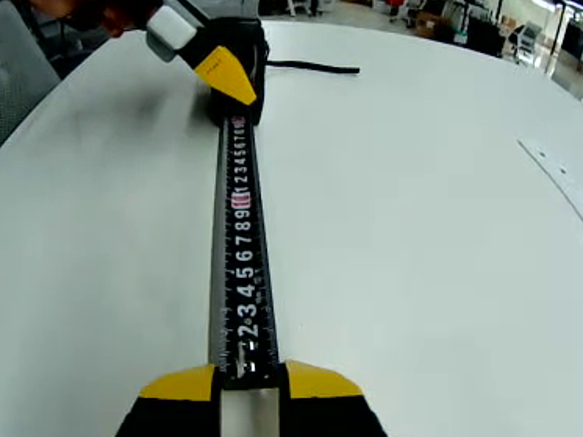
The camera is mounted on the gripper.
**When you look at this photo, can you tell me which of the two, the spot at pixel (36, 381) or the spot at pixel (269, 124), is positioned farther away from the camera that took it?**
the spot at pixel (269, 124)

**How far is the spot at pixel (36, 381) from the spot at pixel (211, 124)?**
roughly 23.8 centimetres

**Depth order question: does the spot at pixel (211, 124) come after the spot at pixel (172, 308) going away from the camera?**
yes

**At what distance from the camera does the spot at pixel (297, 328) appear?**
roughly 15.3 centimetres

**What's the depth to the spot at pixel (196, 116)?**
roughly 28.3 centimetres

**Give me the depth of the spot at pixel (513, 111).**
roughly 40.3 centimetres

